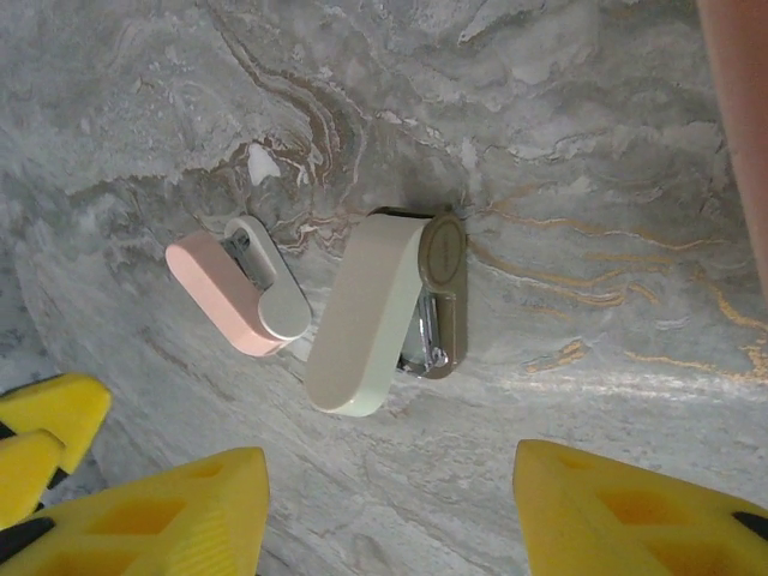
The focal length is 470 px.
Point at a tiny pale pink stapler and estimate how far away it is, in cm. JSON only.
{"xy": [238, 279], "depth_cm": 20.5}
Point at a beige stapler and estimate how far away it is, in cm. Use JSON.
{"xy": [396, 311], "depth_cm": 13.7}
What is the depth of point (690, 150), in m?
0.112
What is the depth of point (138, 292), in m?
0.342
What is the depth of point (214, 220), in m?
0.249
